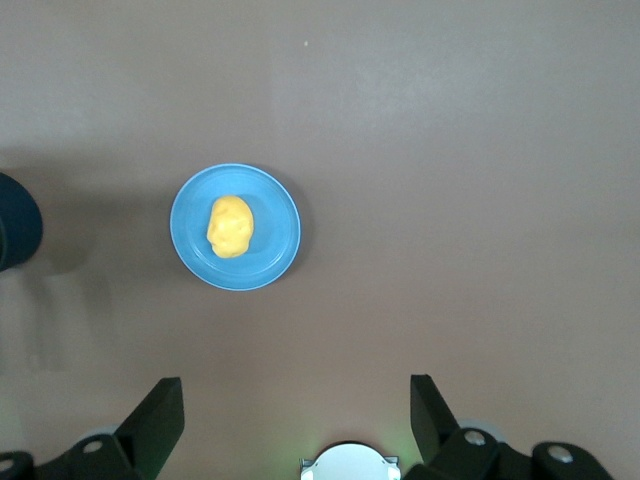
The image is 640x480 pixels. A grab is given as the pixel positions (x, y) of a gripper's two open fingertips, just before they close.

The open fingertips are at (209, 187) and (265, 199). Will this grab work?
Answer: No

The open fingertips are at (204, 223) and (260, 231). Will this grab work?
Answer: Yes

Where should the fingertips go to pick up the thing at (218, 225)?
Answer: [[204, 223], [261, 228]]

